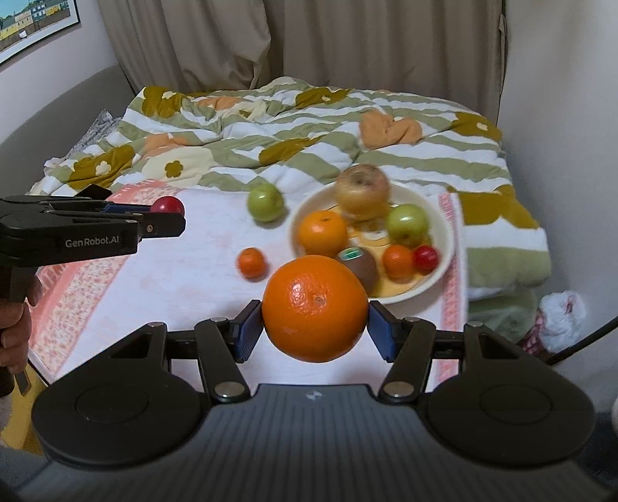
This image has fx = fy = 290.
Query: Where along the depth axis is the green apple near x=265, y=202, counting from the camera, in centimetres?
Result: approx. 38.2 cm
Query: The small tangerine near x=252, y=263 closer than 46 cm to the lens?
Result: yep
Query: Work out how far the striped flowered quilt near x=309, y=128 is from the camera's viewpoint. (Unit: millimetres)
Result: approx. 948 mm
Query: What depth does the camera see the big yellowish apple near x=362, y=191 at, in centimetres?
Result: approx. 33.8 cm
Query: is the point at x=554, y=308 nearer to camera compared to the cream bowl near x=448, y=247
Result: nope
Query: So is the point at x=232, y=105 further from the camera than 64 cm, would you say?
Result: yep
